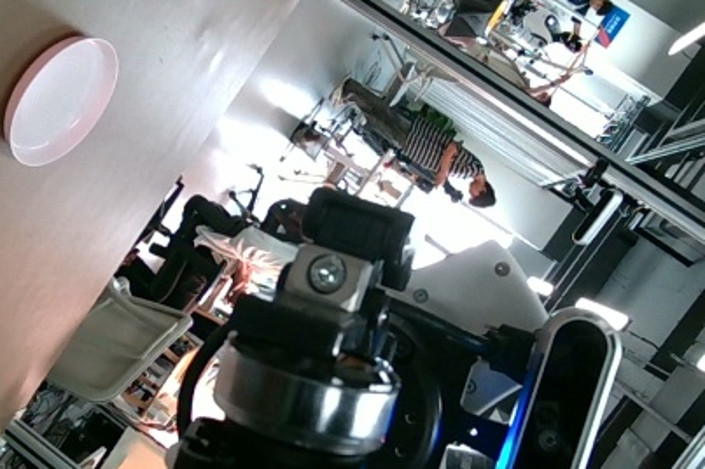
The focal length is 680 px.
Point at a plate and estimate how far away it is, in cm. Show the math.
Position in the image: (65, 91)
Opposite edges: (11, 148), (111, 47)
Size in pixels = √((111 − 11)² + (148 − 47)²) = 142 px
Actual size ≈ 18.0 cm
Distance from the camera = focal length × actual size ÷ size in pixels = 680 × 18.0 ÷ 142 = 86.2 cm
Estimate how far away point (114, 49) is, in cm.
87.4
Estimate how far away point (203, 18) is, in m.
1.094
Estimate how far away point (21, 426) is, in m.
1.507
